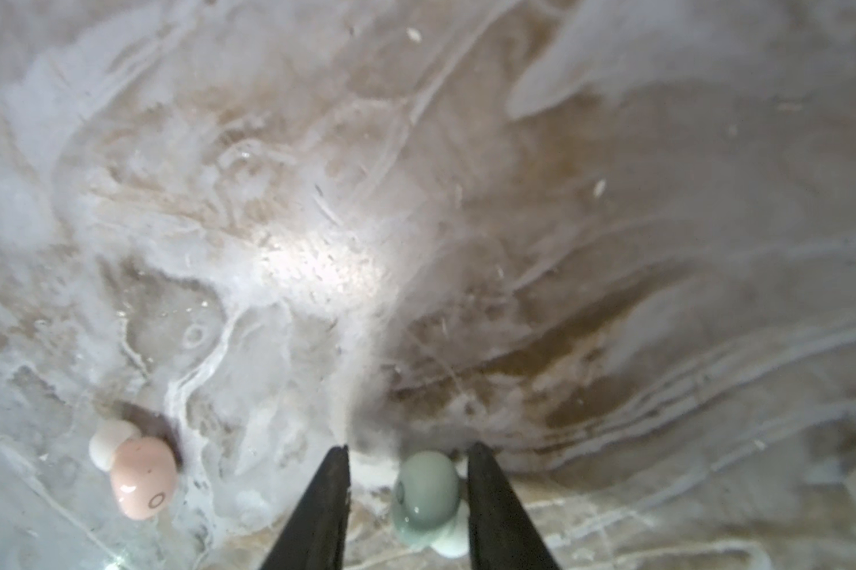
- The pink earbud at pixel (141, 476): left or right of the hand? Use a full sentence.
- The pink earbud at pixel (141, 476) is positioned to the gripper's left.
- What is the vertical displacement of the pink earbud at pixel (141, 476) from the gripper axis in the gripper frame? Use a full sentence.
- In the gripper frame, the vertical correction needed to align with the pink earbud at pixel (141, 476) is 1.4cm down.
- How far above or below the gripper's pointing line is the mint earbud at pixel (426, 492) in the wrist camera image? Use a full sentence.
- The TCP, moving up or down in the tool frame to center on the mint earbud at pixel (426, 492), needs to go 0.5cm down.
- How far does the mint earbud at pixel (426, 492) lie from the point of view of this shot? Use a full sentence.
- Relative to the camera, the mint earbud at pixel (426, 492) sits at a depth of 9.4cm.
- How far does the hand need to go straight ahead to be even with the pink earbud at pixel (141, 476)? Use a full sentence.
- The forward distance from the fingertips along the gripper's pointing direction to the pink earbud at pixel (141, 476) is 0.8cm.
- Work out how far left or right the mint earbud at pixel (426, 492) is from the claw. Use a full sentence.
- Measured sideways from the fingers, the position of the mint earbud at pixel (426, 492) is 0.5cm right.
